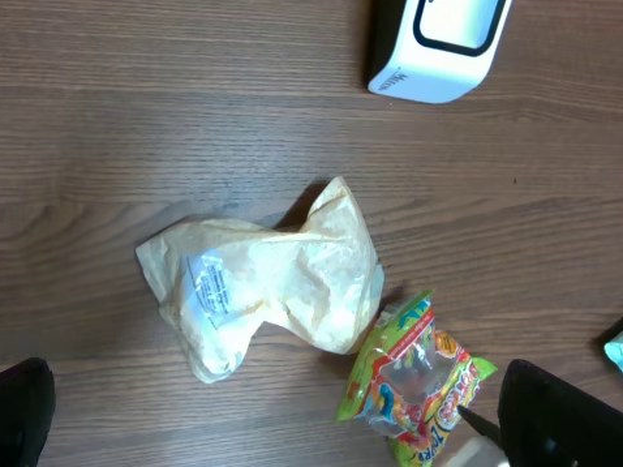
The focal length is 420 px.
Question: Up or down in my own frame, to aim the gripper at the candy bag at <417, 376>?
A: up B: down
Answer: B

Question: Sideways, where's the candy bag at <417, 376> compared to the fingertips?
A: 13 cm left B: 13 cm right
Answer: B

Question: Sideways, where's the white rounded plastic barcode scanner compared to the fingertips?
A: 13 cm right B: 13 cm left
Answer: A

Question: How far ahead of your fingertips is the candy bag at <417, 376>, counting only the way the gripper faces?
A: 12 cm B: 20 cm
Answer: B

